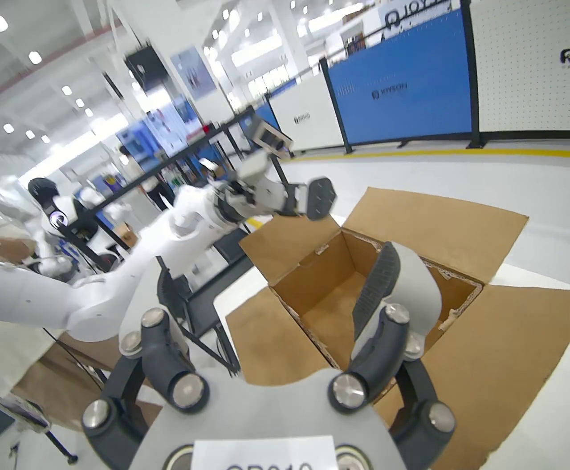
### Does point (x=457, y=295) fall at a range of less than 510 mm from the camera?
yes

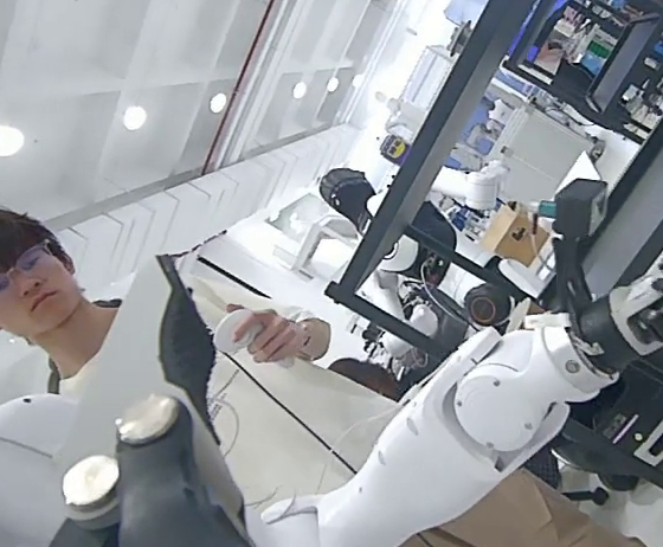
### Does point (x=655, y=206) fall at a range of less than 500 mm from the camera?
no

